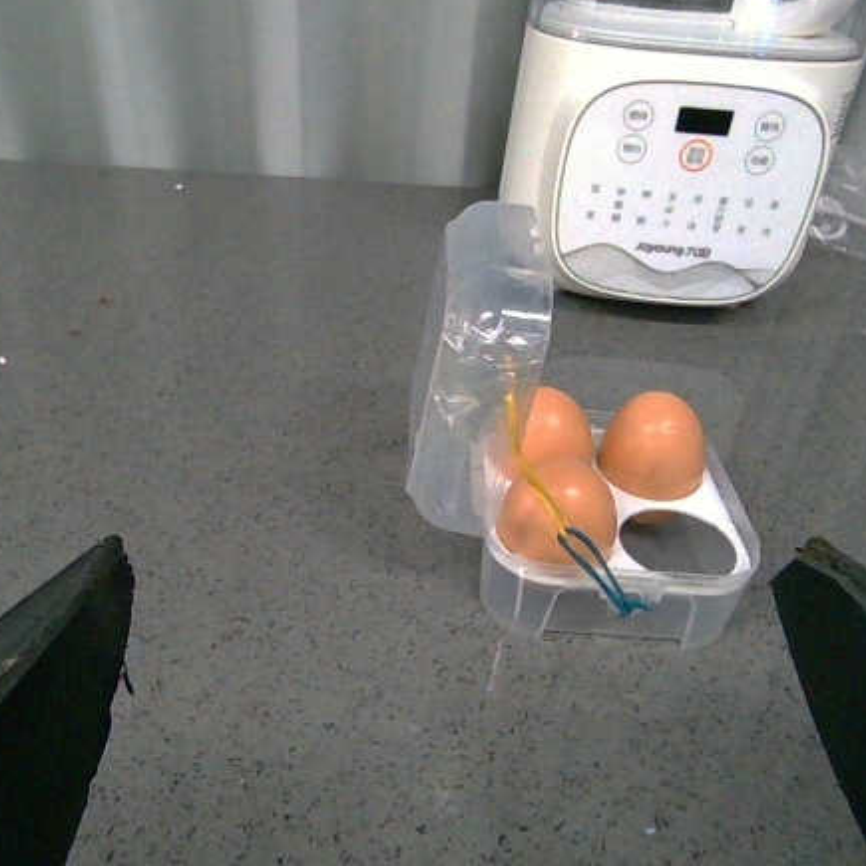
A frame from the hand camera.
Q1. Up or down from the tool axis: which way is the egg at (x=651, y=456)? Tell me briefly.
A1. Move down.

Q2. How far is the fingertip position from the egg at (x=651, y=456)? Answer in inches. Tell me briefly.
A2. 9.0 in in a straight line.

